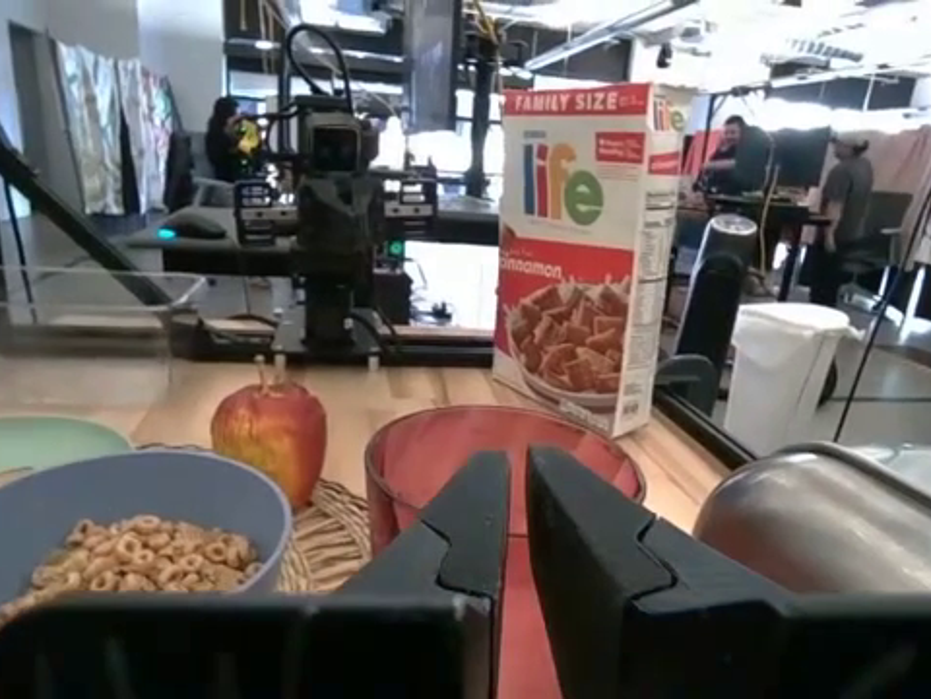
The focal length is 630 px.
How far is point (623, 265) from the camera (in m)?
0.574
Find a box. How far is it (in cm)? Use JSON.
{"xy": [594, 138], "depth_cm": 57.1}
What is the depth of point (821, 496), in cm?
15.0
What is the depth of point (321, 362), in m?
0.738
